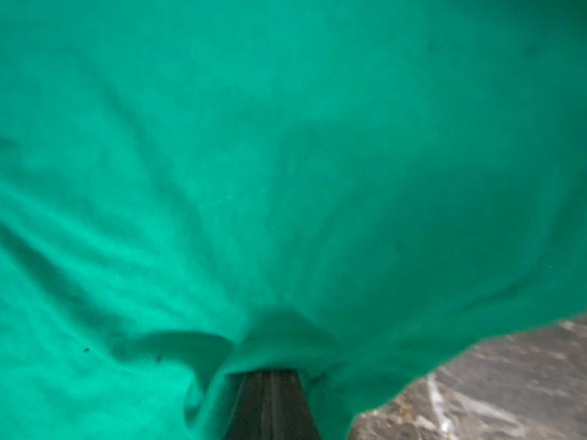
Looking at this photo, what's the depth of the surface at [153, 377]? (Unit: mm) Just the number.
102
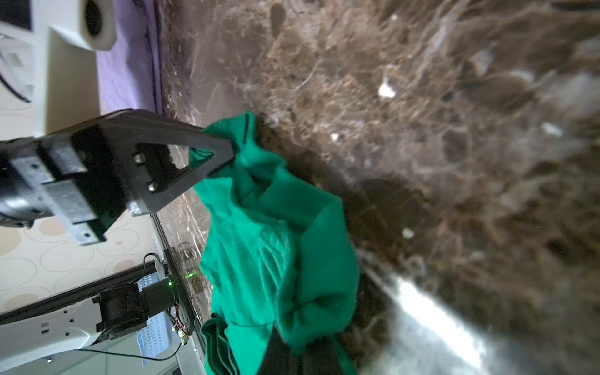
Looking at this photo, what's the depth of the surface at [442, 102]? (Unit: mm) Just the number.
73
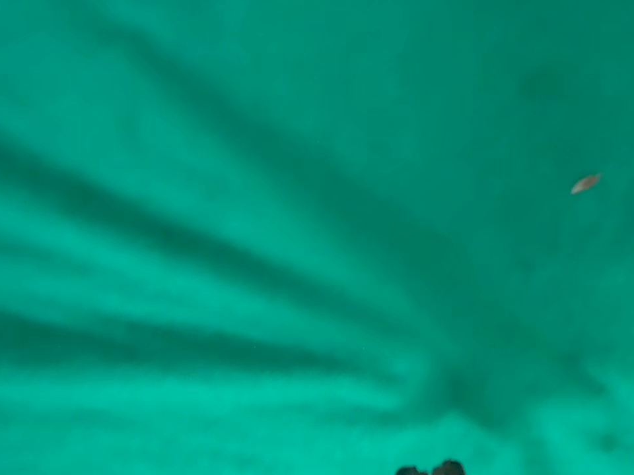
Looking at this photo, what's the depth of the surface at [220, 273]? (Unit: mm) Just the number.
105
